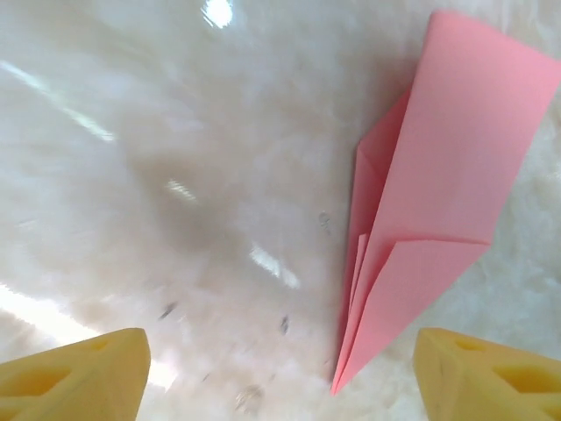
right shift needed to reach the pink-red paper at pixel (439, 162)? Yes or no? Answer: yes
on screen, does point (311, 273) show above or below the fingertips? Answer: above
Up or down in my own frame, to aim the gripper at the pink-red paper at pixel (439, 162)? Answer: up
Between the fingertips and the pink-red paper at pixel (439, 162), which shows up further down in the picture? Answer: the fingertips
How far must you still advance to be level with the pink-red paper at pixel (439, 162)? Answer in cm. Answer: 9.6 cm
